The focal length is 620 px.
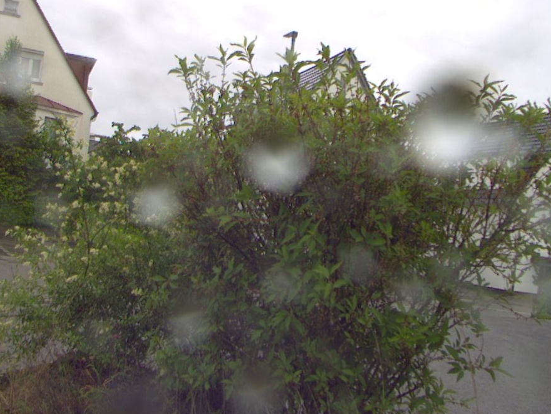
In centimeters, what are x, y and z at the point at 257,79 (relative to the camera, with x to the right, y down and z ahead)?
(-8, -52, 264)

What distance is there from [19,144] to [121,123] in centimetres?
1486

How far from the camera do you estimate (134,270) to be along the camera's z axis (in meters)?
3.22

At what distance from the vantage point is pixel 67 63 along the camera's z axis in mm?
27437

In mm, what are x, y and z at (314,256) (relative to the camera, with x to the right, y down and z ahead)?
(129, 164, 2178)

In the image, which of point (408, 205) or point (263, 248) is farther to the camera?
point (263, 248)

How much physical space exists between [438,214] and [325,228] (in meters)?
0.70

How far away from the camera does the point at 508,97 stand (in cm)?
284

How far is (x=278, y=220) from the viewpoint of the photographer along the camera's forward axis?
2.49 m

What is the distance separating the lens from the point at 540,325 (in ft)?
7.94

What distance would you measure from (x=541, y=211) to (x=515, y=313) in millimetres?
388

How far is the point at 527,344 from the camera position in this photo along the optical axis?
8657mm

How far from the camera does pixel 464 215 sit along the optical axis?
8.86 feet

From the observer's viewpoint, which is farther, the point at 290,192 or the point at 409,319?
the point at 409,319

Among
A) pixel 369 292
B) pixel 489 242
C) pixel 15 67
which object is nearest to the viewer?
pixel 369 292

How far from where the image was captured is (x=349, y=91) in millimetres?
2340

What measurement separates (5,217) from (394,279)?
24.0 meters

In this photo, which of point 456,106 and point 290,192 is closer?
point 290,192

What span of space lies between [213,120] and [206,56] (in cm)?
32

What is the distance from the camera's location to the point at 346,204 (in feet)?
7.24

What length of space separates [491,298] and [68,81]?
27645 millimetres

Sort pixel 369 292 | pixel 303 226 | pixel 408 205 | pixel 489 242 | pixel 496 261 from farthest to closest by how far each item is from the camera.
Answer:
pixel 489 242 → pixel 496 261 → pixel 303 226 → pixel 369 292 → pixel 408 205

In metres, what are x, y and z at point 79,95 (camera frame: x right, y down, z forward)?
(-9.00, -4.92, 27.66)
